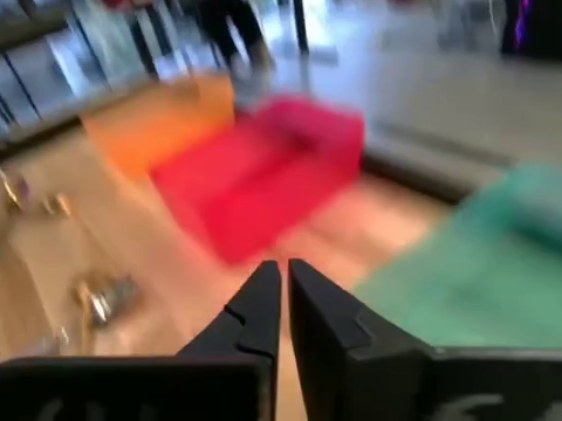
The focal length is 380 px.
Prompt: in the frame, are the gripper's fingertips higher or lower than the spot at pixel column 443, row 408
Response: The gripper's fingertips are higher in the frame.

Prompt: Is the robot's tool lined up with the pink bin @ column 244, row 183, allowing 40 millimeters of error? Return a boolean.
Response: false

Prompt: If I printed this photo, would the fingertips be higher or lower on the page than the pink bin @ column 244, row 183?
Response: In the photo, the fingertips appear lower than the pink bin @ column 244, row 183.

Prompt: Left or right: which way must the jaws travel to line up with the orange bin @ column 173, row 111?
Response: Left.

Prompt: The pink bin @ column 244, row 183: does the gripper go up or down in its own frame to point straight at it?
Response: Move the gripper down.

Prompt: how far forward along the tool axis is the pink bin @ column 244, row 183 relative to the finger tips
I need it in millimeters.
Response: About 309 millimeters, forward only.

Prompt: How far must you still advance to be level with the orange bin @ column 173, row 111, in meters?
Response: Still 0.386 meters.

